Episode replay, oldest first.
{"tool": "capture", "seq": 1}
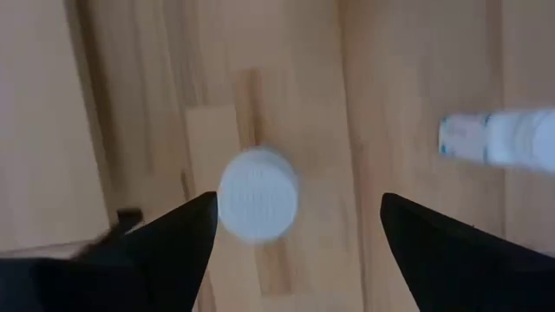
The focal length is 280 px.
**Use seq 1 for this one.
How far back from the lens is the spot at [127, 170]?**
Estimated at 23.4 centimeters.

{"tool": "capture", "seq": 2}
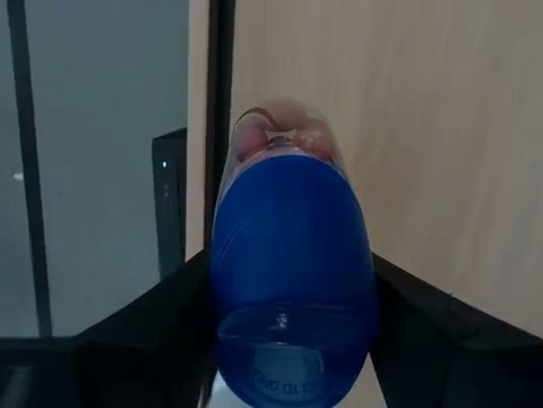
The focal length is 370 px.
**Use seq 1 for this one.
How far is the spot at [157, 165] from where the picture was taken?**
Maybe 23.5 centimeters.

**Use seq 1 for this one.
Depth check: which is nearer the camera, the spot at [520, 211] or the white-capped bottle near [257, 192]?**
The closer one is the white-capped bottle near [257, 192].

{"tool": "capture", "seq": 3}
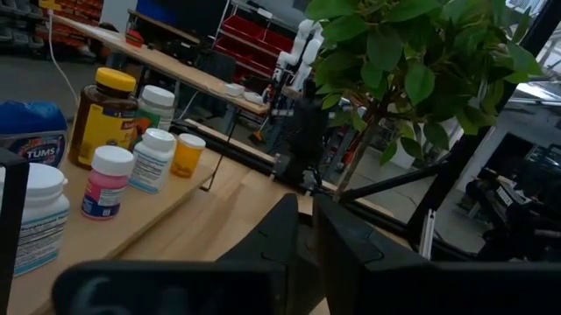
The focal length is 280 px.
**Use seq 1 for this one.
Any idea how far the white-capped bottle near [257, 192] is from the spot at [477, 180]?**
I'd say 21.8 centimeters.

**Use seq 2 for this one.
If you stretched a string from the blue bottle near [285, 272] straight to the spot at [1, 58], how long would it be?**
approx 158.7 centimeters

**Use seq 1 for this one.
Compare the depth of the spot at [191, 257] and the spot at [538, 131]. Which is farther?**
Farther: the spot at [538, 131]

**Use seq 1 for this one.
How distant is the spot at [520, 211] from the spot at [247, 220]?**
It's about 26.5 centimeters.

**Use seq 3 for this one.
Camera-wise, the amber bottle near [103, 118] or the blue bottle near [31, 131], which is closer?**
The blue bottle.

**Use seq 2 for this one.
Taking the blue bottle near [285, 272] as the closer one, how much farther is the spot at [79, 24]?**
The spot at [79, 24] sits 107.4 centimeters further back.

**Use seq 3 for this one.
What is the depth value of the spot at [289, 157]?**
Depth: 83.5 centimeters.

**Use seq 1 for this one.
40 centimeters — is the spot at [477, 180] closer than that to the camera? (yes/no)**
Yes

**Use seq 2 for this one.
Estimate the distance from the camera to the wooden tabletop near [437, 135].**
The camera is 18.9 centimeters from the wooden tabletop near [437, 135].

